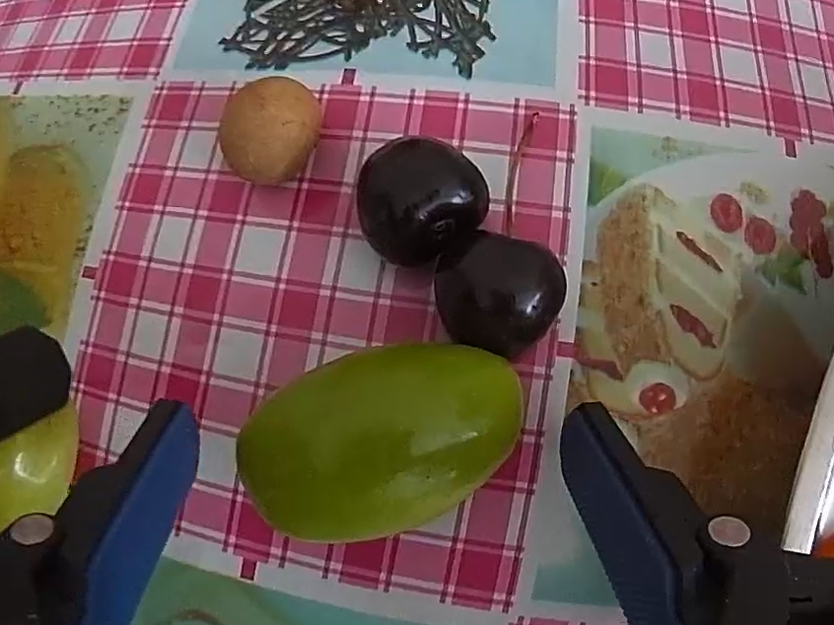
Suppose the wrist-camera picture is spun 180 degrees. Of the brown fruit at pixel (x=270, y=128) or the round green fruit at pixel (x=9, y=478), which ends up closer to the image's bottom? Answer: The brown fruit.
In OpenGL-style texture coordinates with v = 0 at the bottom of the image, which has the smaller v, the longer green fruit at pixel (x=379, y=444) or the brown fruit at pixel (x=270, y=128)? Answer: The longer green fruit.
